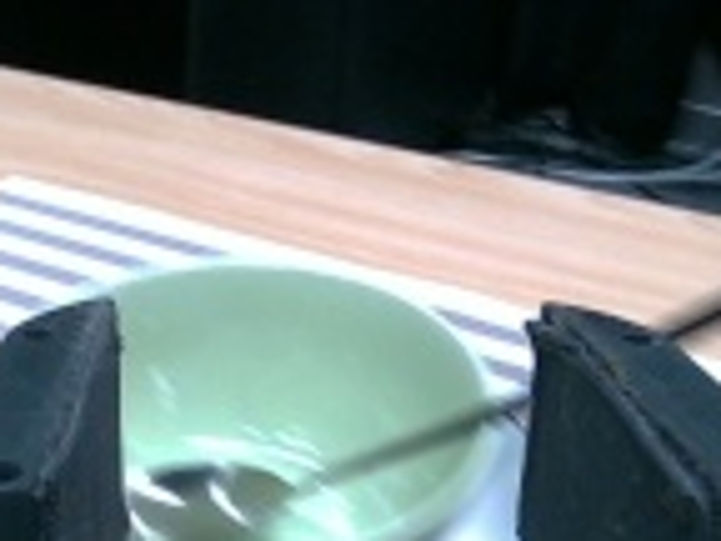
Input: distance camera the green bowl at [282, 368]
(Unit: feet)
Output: 1.0 feet
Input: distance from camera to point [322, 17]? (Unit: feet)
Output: 5.1 feet
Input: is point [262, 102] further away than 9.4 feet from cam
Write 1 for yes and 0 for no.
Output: 0
